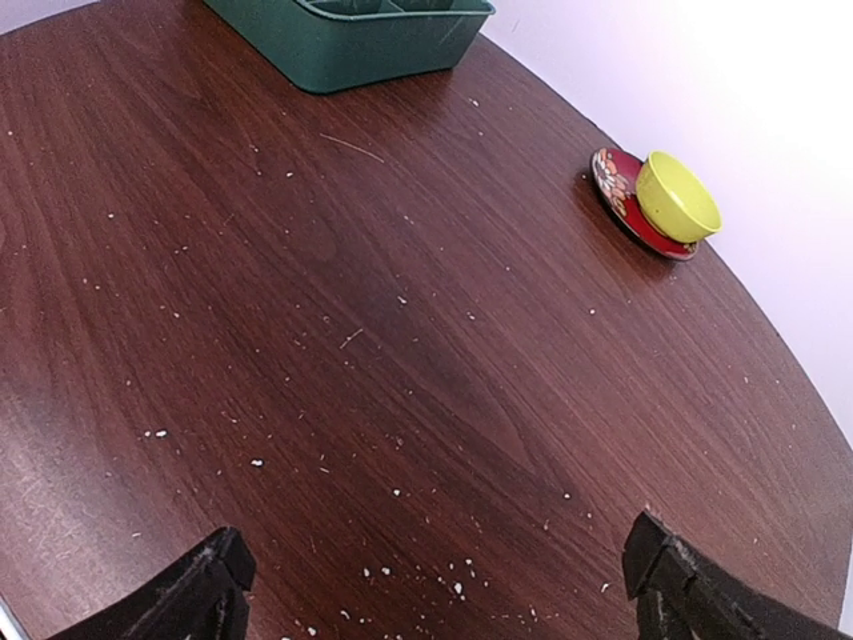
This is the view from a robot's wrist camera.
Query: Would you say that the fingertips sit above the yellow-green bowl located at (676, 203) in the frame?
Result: No
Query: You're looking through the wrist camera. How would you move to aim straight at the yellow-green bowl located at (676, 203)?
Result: Right 0.233 m; up 0.034 m
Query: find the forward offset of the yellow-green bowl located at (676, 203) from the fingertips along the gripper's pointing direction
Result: About 0.336 m
